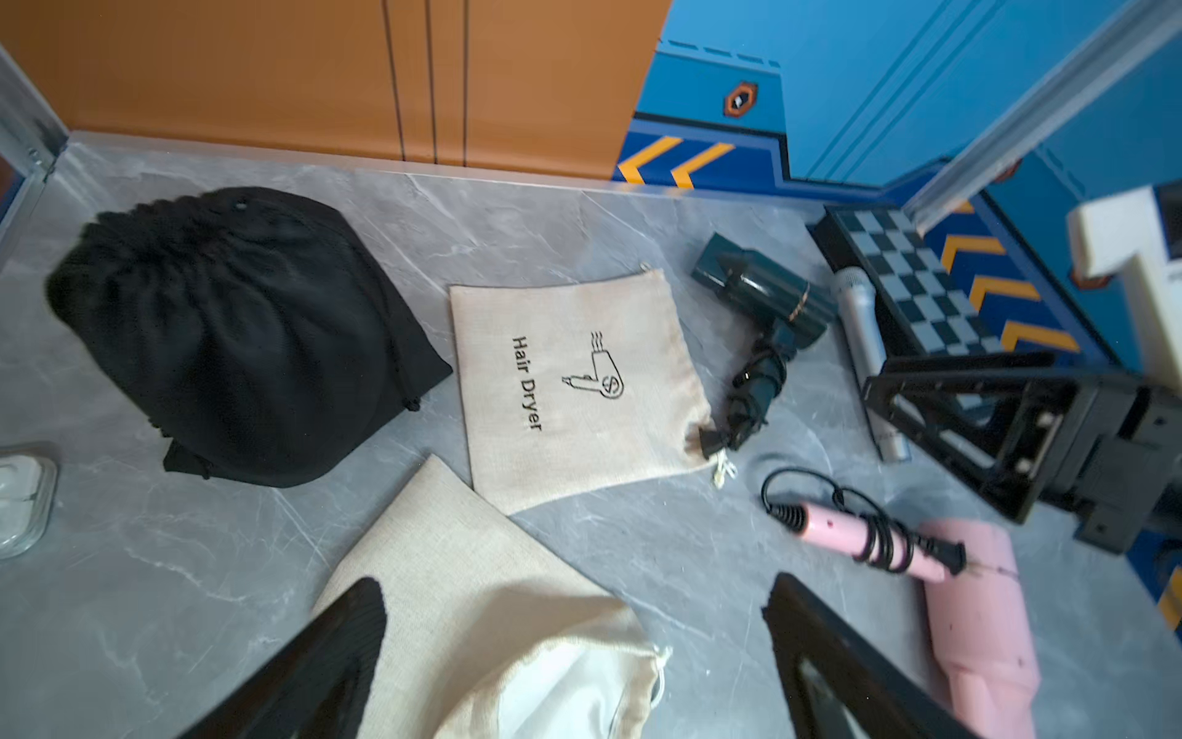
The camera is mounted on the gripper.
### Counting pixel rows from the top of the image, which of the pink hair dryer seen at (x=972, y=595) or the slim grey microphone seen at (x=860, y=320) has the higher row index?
the pink hair dryer

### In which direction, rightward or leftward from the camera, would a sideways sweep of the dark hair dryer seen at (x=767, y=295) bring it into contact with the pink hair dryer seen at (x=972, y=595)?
rightward

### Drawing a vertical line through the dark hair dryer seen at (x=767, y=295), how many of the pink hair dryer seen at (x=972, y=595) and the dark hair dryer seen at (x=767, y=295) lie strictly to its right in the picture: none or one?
one

